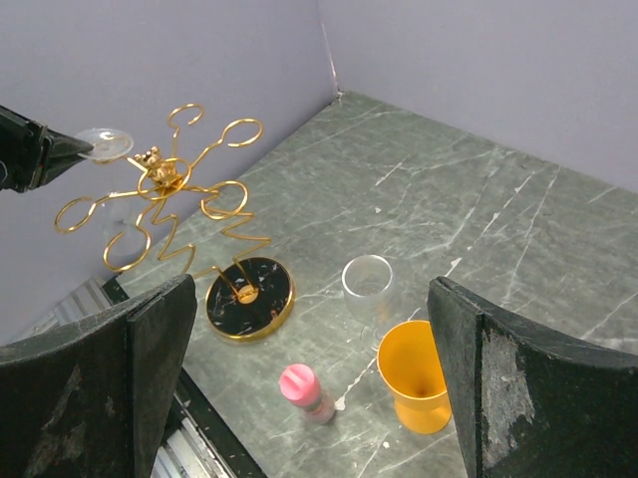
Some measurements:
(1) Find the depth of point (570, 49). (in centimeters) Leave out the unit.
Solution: 56.8
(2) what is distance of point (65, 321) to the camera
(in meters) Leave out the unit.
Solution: 0.737
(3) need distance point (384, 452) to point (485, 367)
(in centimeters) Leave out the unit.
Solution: 46.5
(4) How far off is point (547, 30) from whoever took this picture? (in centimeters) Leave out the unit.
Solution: 57.2
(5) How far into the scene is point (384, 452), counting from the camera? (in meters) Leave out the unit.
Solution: 0.495
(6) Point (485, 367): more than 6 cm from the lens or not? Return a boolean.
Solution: true
